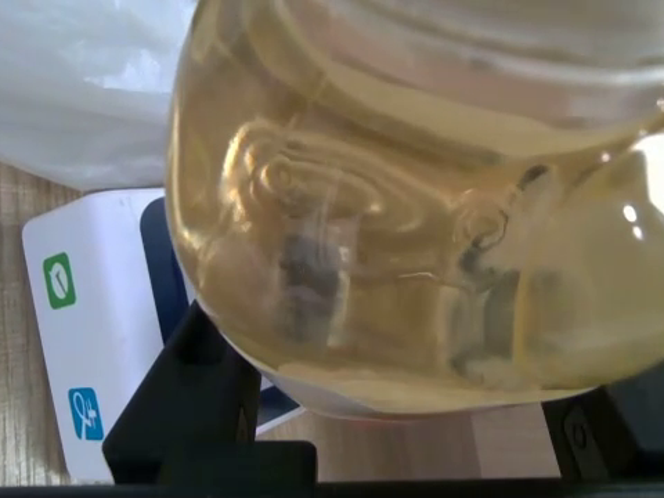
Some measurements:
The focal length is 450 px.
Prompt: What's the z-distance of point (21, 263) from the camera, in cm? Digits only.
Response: 14.8

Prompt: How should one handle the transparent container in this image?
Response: It should be held securely and kept level, as it contains liquid that might spill.

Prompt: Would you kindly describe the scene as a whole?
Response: A transparent container holding a yellowish liquid dominates the view, with black gripper parts visible below it. Behind it, a white object bearing a green icon and a blue icon rests on a wood-grain surface. A translucent whitish material that resembles plastic occupies the upper left.

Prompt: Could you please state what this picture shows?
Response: The picture shows a close view of a clear, rounded container of pale amber liquid above a wood-grain surface, with black gripper parts at the lower edge.

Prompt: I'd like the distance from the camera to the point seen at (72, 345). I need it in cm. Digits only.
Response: 13.1

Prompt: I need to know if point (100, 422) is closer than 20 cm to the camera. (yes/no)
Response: yes

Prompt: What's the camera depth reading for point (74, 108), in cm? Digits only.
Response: 12.8

